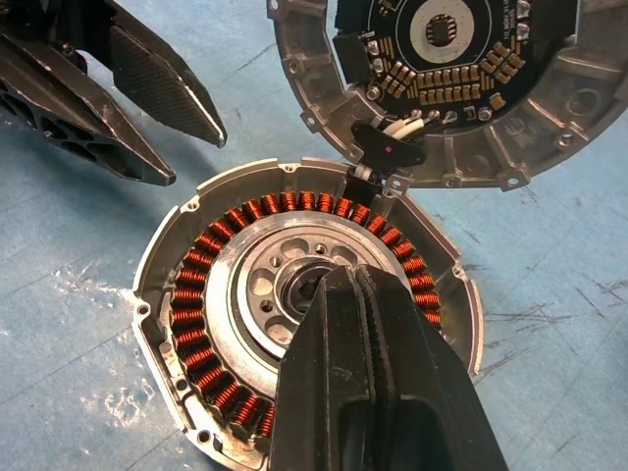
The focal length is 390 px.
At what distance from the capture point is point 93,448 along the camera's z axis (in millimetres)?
112

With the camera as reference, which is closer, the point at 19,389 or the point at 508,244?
the point at 19,389

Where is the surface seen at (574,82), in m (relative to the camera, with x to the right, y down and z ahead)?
(0.063, -0.037, 0.093)

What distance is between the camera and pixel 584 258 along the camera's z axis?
172mm

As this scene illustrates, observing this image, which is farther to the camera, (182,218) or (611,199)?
(611,199)

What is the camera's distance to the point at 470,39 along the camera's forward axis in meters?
0.10

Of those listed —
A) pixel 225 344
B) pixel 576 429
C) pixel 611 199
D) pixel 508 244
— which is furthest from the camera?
pixel 611 199

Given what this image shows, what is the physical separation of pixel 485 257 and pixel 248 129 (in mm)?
123

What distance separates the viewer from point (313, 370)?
0.06 meters

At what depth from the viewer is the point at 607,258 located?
0.17 metres

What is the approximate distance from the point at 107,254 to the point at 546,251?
0.598 feet

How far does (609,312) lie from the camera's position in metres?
0.16

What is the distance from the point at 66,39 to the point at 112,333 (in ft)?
0.35

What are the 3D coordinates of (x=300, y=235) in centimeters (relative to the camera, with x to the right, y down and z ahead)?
(-0.3, -0.1, 12.2)

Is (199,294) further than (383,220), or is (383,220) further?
(383,220)

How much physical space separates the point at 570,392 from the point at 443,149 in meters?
0.10

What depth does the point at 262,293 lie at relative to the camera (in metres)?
0.11

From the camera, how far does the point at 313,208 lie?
0.434 ft

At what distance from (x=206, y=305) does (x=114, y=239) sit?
0.213 ft

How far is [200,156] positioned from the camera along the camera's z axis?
17.5cm

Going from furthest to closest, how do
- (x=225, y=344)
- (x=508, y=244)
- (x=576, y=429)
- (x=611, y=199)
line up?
(x=611, y=199), (x=508, y=244), (x=576, y=429), (x=225, y=344)

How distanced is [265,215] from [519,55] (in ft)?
0.27

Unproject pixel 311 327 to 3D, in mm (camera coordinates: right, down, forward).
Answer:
(0, 17, 73)
